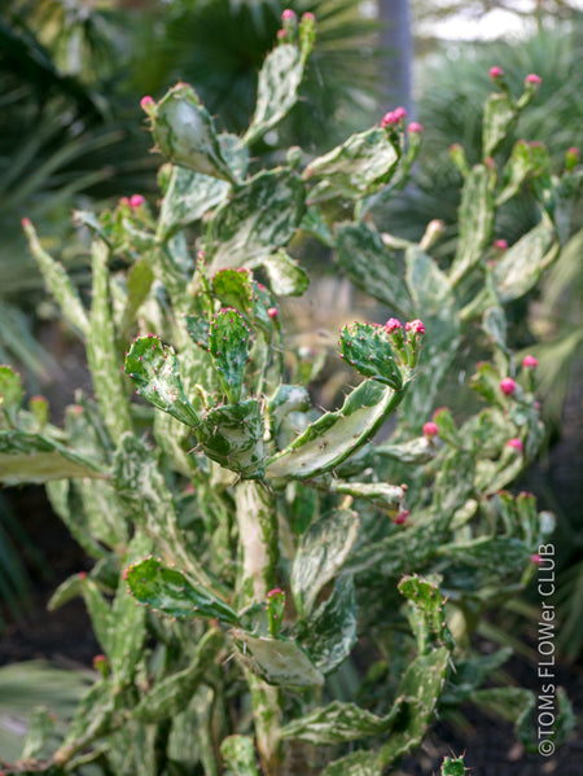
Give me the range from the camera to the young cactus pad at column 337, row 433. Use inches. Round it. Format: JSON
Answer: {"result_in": 41}
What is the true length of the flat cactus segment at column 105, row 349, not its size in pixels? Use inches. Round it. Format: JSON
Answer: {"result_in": 9}
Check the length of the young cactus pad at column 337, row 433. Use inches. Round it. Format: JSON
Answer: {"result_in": 5}
